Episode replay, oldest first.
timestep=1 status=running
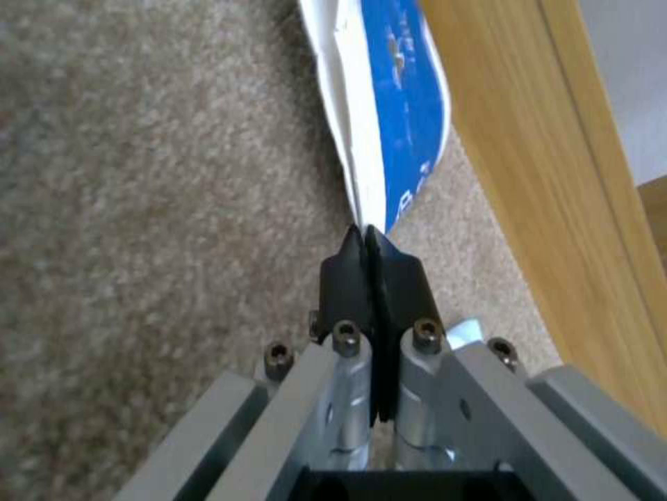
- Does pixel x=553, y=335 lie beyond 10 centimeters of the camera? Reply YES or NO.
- YES
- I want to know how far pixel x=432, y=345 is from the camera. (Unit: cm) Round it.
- 9 centimeters
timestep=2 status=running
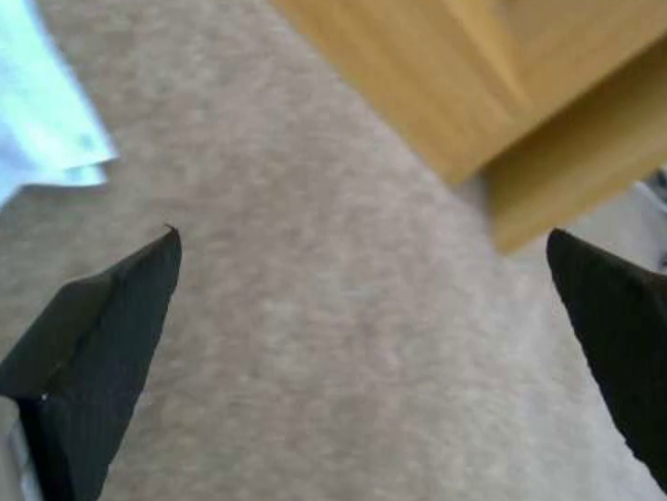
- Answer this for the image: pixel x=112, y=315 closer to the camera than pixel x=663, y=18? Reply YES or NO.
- YES
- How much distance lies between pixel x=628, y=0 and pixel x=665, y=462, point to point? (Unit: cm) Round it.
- 34 centimeters
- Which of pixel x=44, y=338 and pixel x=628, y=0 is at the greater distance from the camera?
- pixel x=628, y=0
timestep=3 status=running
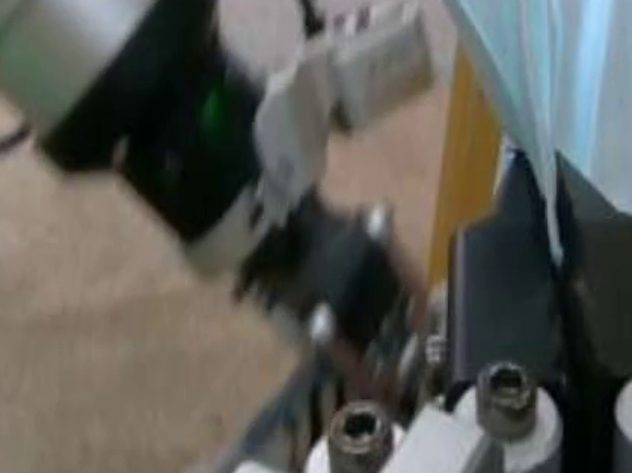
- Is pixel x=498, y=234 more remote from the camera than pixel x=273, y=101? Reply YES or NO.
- NO
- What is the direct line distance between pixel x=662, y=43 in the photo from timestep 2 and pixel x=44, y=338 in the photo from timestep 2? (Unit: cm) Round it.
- 46 centimeters
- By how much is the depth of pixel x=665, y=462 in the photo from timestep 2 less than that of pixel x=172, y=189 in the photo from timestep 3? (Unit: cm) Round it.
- 18 centimeters
